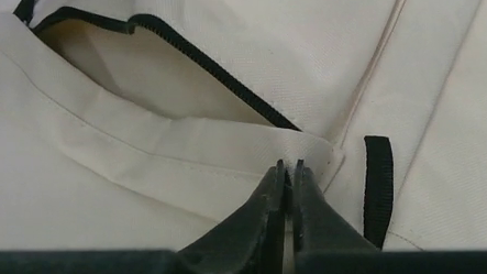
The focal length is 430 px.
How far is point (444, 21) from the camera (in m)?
0.206
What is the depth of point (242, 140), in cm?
16.9
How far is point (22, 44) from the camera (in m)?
0.225
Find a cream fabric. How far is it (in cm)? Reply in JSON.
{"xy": [377, 9], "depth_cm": 21.2}
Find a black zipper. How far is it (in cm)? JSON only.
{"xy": [147, 21], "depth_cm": 17.0}
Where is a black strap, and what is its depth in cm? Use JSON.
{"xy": [379, 157], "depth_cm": 17.2}
